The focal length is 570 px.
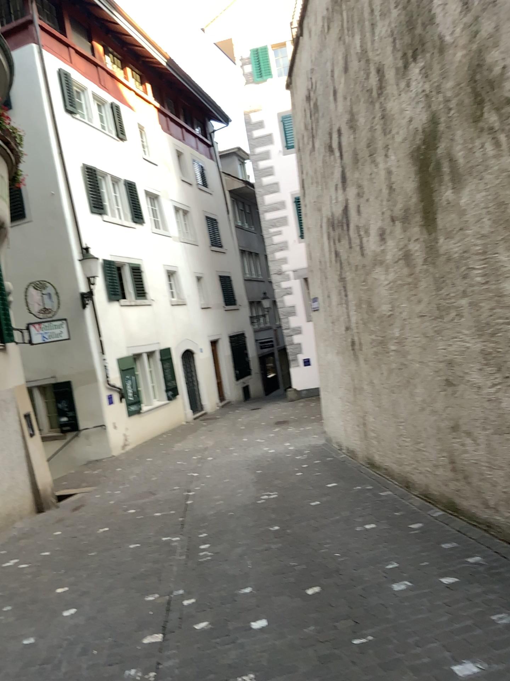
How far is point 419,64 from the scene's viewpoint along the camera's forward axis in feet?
13.1

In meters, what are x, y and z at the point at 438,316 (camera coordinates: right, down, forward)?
(1.36, -0.12, 4.17)

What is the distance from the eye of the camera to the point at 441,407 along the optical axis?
430cm

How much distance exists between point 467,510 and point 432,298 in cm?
155

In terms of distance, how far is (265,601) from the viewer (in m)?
3.56

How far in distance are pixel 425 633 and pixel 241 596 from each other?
4.56 feet

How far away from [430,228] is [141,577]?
3.52m

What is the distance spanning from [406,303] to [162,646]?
3191mm

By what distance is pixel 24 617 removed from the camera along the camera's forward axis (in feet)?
13.2

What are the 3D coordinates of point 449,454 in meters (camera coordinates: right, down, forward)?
(1.47, 0.92, 4.26)

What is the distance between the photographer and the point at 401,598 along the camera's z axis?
3174mm

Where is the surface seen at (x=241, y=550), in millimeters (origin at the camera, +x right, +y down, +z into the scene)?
(-101, 1813, 4719)

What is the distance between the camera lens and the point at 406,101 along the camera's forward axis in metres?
4.34

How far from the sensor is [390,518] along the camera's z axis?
4766 mm

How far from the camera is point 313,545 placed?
450 centimetres

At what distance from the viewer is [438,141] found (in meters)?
3.77
